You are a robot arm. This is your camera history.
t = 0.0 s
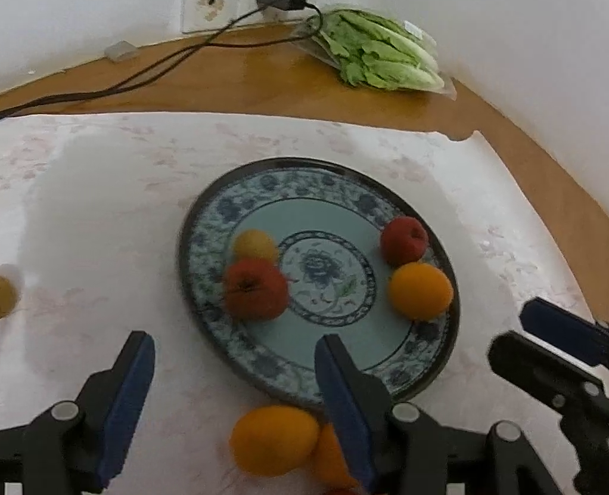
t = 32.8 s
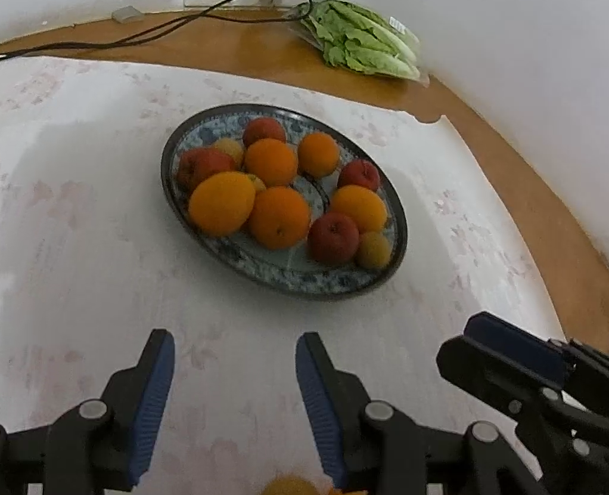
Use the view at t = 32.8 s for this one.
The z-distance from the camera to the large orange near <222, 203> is 184mm.
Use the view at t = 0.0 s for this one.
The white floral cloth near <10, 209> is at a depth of 182mm.
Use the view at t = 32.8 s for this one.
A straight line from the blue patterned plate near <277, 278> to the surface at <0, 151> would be 209mm long.
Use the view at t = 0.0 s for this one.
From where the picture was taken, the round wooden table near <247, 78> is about 369mm away.
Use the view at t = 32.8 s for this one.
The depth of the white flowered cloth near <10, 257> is 147mm.
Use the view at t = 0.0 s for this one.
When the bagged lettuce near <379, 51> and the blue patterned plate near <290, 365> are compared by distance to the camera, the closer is the blue patterned plate.
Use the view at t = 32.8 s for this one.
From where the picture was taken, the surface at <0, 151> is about 180mm away.
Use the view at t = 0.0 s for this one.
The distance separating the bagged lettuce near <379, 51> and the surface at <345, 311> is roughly 363mm.
